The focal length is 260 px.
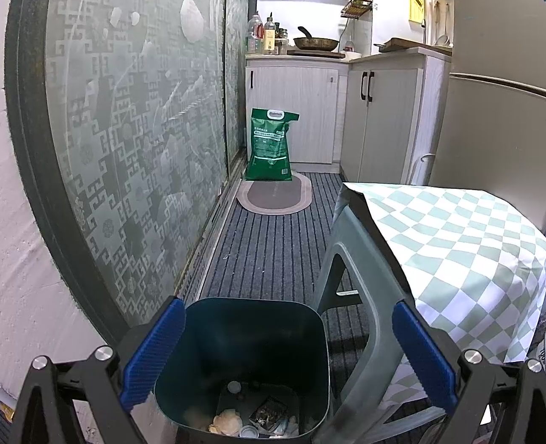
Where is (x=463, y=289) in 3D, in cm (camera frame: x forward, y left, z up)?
(18.5, -17.5, -6.2)

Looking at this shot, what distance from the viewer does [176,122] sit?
564 mm

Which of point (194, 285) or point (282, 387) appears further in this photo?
point (194, 285)

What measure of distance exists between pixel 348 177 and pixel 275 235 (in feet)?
2.02

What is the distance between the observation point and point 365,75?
0.94 meters

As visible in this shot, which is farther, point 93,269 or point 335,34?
point 335,34

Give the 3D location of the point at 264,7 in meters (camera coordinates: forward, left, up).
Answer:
(1.445, 0.092, 1.599)

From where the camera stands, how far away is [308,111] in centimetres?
142.3

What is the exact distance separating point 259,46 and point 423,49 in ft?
3.58

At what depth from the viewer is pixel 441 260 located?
0.21m

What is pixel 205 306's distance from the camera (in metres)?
0.40

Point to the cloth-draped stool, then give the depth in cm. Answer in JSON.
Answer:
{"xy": [378, 305], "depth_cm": 25.5}

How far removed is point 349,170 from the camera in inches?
53.06

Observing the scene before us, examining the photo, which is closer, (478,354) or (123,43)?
(478,354)

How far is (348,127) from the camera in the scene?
134.4 cm

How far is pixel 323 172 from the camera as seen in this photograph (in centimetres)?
163.3

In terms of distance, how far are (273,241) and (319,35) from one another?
158.1 centimetres

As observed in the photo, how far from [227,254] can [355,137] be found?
83.4 cm

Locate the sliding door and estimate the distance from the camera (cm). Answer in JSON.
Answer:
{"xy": [133, 136], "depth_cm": 38.5}
